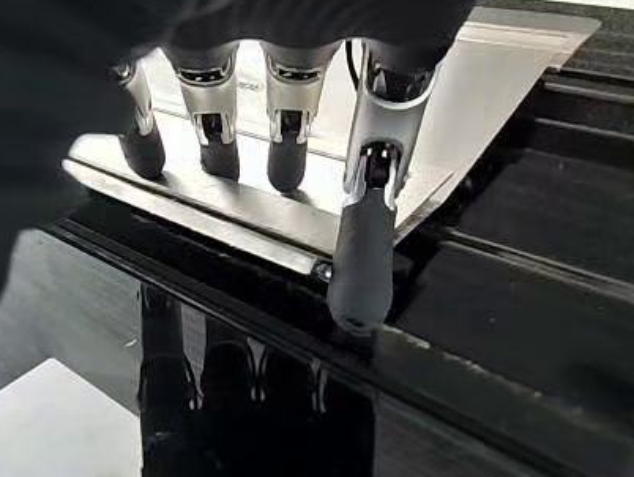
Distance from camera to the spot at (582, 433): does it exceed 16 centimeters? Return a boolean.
false
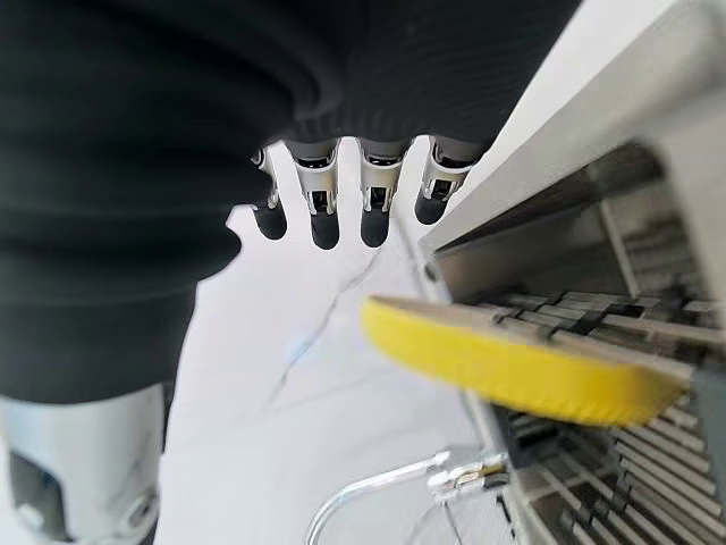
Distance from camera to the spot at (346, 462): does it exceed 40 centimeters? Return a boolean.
true
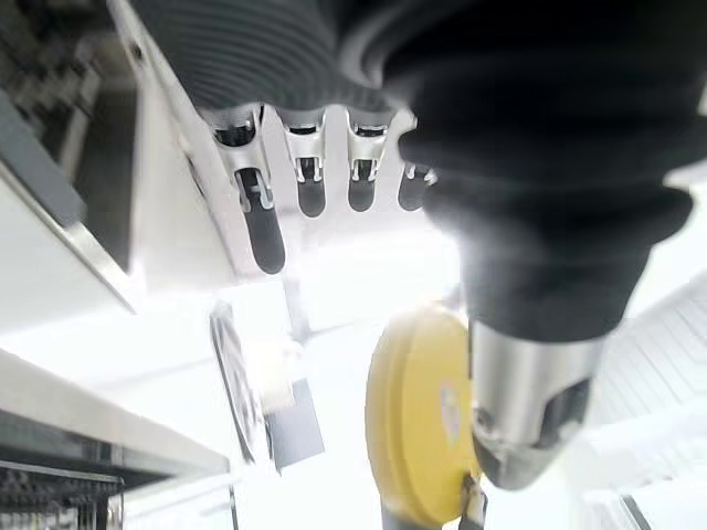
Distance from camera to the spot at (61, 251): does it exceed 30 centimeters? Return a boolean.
false
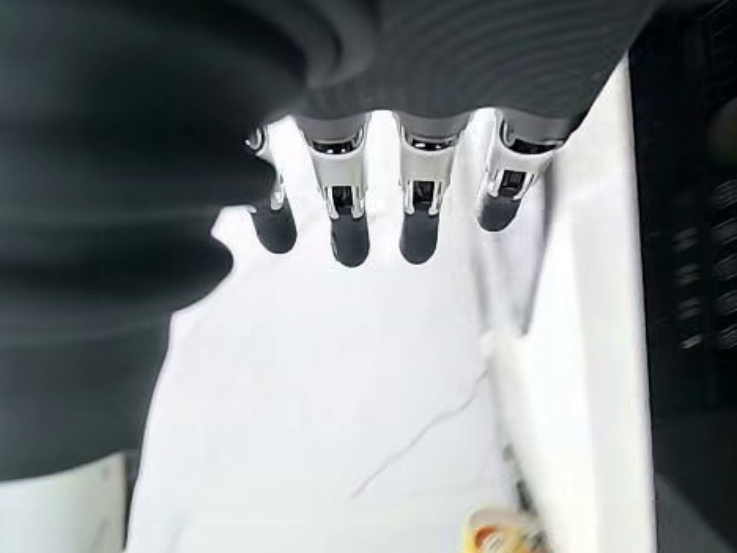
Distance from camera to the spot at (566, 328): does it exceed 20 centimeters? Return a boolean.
true
